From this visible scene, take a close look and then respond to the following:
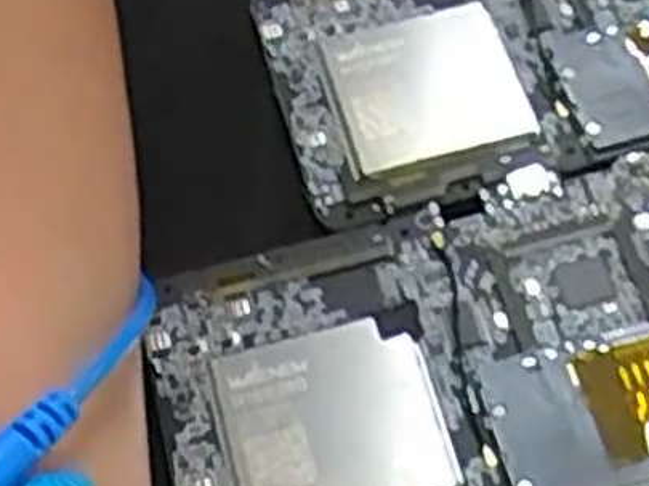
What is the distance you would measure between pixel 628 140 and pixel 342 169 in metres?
0.062

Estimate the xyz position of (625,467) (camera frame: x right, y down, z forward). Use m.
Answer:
(0.056, 0.042, 0.213)

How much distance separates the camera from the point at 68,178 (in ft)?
0.650

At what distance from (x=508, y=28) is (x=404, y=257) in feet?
0.210

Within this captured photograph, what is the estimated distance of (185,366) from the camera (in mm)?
237

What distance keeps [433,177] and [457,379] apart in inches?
1.90

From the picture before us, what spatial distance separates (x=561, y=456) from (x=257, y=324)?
0.067 meters

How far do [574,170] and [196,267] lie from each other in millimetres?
82

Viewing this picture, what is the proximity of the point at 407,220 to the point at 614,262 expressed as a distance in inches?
1.73

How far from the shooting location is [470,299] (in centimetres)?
23.8

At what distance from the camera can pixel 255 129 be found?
0.269 m

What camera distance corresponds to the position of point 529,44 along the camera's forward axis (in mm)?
267

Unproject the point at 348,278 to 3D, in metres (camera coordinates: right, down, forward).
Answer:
(0.005, 0.007, 0.244)

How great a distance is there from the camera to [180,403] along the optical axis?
0.233m

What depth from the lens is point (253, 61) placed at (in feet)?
0.918

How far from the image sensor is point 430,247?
24.5cm

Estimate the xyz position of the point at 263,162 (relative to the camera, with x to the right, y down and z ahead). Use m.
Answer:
(-0.013, -0.017, 0.263)

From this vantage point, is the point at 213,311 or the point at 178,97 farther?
the point at 178,97

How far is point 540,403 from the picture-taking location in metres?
0.220
